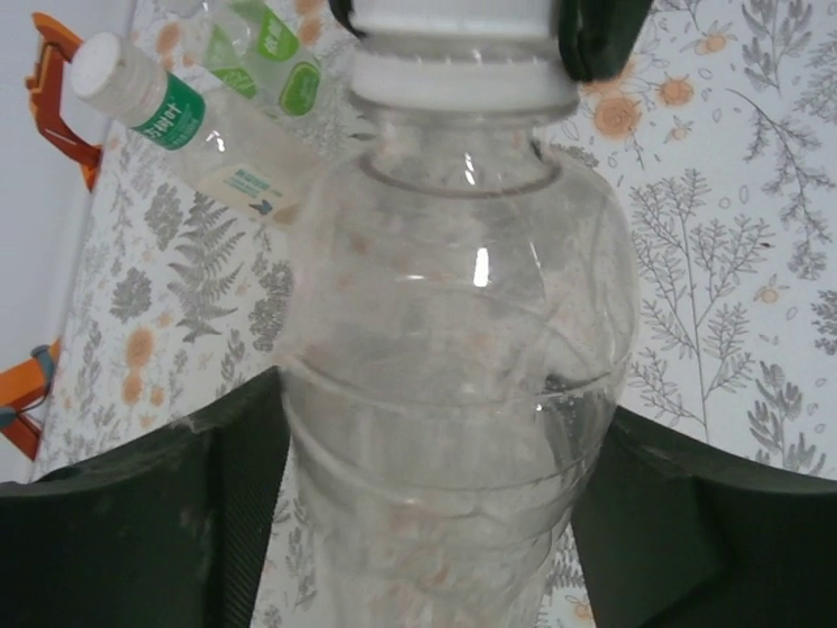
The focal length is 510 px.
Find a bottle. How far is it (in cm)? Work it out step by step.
Pixel: (230, 153)
Edges: (170, 156), (221, 88)
Span in the image = sqrt((221 - 170)^2 + (156 - 88)^2) = 85 px
Real span ≈ 5.4 cm
Distance from the camera = focal length * real span / span in the image = 510 * 5.4 / 85 = 32.4 cm
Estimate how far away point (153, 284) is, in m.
0.522
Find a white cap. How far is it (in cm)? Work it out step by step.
Pixel: (114, 77)
Edges: (99, 109), (137, 48)
Span in the image = sqrt((137 - 99)^2 + (109 - 48)^2) = 72 px
Real span ≈ 3.8 cm
Distance from the camera = focal length * real span / span in the image = 510 * 3.8 / 72 = 26.9 cm
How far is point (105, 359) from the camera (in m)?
0.534
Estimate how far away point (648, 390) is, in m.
0.313
